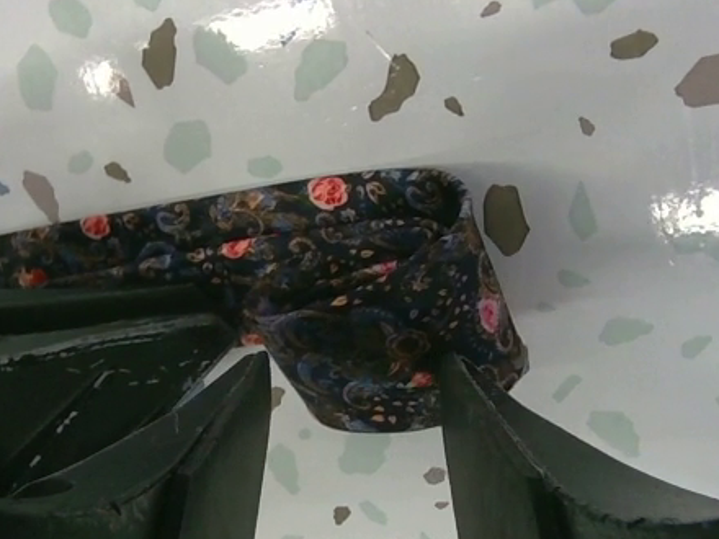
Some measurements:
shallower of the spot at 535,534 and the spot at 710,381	The spot at 535,534.
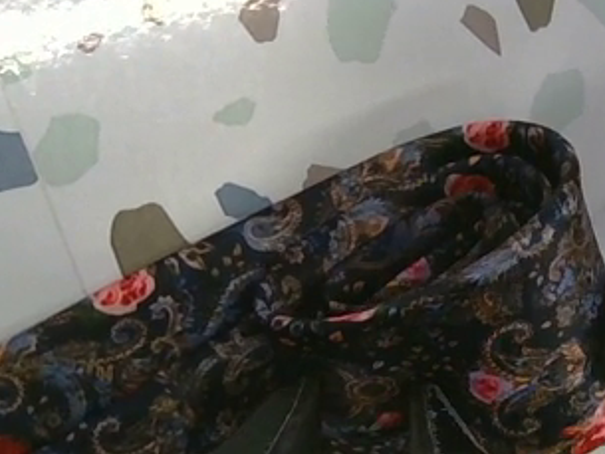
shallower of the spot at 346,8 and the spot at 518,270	The spot at 518,270.
